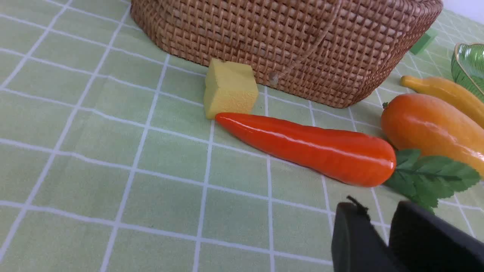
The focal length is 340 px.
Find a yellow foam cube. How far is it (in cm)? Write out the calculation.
Pixel: (231, 85)
Edge pixels: (205, 87), (258, 92)
Size in the image = √((258 − 205)² + (92 − 87)²) = 53 px
Real size ≈ 4.3 cm
Depth = focal length × real size ÷ size in the image = 340 × 4.3 ÷ 53 = 27.6 cm
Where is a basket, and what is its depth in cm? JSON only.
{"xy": [323, 48], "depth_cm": 29.0}
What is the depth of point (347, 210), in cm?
10.7
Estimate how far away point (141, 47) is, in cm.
30.4
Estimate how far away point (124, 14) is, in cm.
32.8
